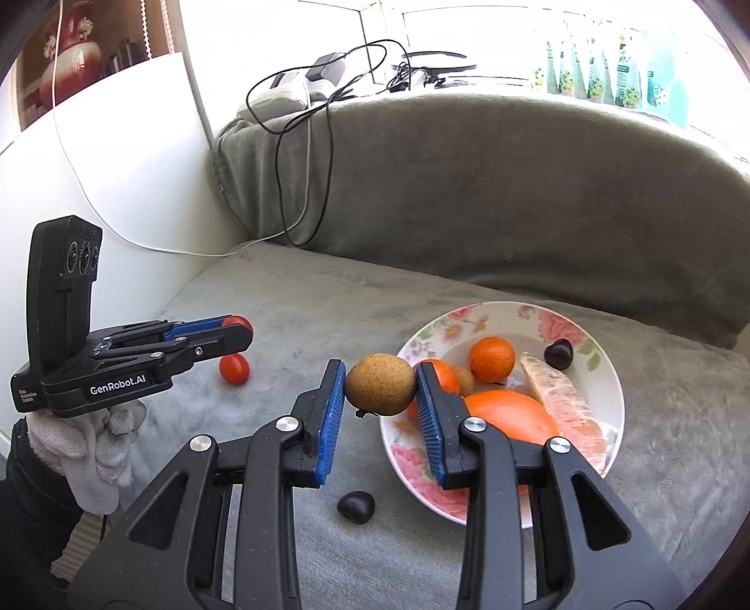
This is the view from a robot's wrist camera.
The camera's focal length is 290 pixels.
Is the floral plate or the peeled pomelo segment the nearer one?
the peeled pomelo segment
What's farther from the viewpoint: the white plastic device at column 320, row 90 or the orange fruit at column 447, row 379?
the white plastic device
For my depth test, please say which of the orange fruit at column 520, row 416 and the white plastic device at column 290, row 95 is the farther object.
the white plastic device
